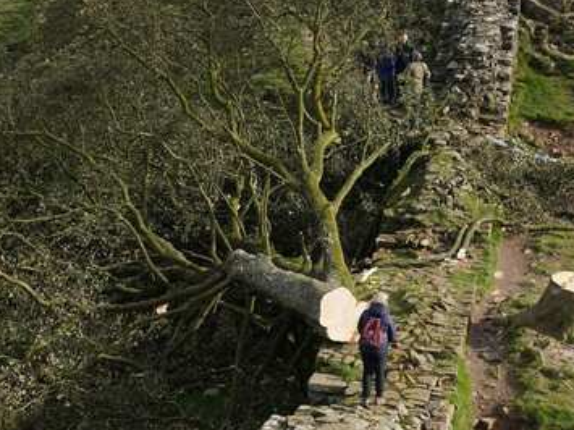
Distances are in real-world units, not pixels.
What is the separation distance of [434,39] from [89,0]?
14129 mm

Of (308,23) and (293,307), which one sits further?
(308,23)

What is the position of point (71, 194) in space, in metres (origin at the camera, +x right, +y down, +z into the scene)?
(-4.41, -0.41, 20.84)

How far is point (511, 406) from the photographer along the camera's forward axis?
17.0 meters

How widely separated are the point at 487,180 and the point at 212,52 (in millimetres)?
7687

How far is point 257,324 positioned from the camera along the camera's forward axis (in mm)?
19897

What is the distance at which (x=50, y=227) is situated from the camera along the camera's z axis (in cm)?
2115

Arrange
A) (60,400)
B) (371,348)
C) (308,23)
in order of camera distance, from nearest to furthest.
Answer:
(371,348)
(60,400)
(308,23)

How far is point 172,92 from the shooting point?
22085mm

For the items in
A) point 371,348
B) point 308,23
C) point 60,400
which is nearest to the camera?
point 371,348

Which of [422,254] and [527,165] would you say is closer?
[422,254]

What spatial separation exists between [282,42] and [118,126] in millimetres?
4253

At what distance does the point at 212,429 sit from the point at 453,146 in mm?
11389

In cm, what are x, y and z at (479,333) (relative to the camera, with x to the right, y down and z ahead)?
(352, 218, 1916)

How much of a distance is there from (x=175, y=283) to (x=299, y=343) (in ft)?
10.1

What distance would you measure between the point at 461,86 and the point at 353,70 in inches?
164

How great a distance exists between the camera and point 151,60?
21.8 m

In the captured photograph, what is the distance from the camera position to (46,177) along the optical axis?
2240cm

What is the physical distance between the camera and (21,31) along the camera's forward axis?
40.8 m

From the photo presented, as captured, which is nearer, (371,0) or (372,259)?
(372,259)

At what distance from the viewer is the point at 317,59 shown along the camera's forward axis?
21342mm

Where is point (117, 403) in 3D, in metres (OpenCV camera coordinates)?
(-3.07, 3.41, 18.48)

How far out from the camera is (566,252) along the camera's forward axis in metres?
22.5
